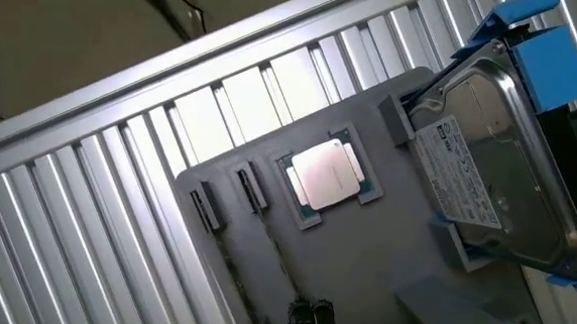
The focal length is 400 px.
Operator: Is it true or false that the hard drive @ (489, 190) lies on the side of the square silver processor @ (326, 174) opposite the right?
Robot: false
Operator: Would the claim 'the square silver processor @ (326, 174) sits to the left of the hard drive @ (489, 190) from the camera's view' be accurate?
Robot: yes
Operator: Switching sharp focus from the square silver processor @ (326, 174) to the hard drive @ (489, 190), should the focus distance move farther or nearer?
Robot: nearer
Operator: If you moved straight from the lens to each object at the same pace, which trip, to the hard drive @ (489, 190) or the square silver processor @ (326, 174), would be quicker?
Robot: the hard drive
